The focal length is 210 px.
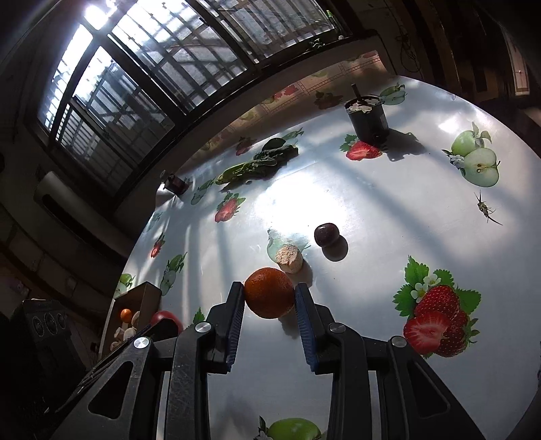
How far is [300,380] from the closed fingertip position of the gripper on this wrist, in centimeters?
9.7

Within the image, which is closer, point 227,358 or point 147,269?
point 227,358

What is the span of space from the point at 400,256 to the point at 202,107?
144.3cm

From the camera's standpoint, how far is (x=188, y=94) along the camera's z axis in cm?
111.1

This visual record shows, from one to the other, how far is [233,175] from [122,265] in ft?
6.435

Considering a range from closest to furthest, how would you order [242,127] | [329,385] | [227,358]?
[227,358]
[329,385]
[242,127]

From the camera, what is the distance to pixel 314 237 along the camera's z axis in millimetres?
216

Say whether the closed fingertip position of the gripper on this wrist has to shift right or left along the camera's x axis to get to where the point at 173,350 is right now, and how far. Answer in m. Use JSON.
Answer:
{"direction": "left", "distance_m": 0.038}

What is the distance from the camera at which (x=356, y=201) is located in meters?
0.227

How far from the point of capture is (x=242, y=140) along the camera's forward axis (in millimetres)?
578

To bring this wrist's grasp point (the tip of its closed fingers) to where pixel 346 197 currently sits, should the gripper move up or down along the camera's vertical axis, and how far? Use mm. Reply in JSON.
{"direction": "up", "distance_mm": 81}

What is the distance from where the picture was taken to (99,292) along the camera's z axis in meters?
1.511

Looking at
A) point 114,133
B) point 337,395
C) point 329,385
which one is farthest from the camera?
point 114,133

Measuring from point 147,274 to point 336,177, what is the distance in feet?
1.565

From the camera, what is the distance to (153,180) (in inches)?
57.04

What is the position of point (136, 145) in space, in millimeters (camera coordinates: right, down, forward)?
(-1122, -759, 1410)

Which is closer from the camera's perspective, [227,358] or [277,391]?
[227,358]

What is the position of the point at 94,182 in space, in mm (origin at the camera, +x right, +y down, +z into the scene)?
(-1857, -550, 1605)

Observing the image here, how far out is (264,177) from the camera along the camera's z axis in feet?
1.255

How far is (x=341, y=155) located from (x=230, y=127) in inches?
16.42

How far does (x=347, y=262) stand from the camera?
0.192 meters

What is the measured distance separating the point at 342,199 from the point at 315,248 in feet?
0.239

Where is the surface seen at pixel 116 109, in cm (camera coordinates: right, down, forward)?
(-119.5, -98.2, 109.0)

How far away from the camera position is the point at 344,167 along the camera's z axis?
273 mm

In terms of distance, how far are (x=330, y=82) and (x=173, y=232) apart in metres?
0.571

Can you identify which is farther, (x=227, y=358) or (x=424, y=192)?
(x=424, y=192)

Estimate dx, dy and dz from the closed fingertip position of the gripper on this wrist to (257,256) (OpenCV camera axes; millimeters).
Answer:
(-14, -7, 140)
